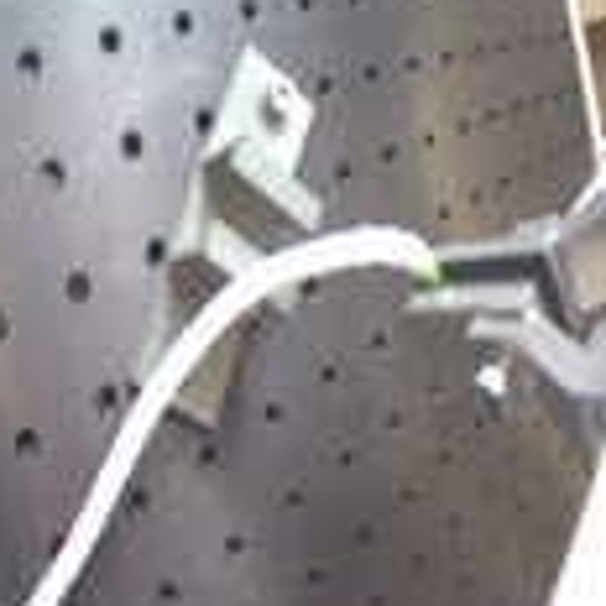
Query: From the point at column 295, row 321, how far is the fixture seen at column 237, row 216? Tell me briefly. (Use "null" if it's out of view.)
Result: 3.3 cm or so.
